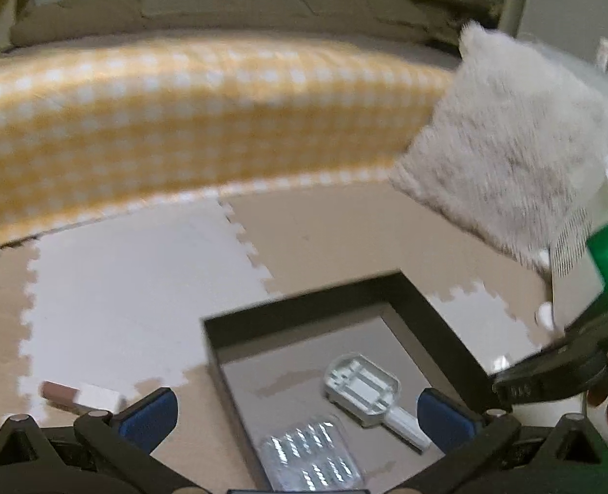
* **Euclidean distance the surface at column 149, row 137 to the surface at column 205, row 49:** 140 mm.
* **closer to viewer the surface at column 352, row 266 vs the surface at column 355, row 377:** The surface at column 355, row 377.
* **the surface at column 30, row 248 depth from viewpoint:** 408 mm.
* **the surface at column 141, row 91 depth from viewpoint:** 378 mm.
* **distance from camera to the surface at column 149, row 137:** 429 mm.
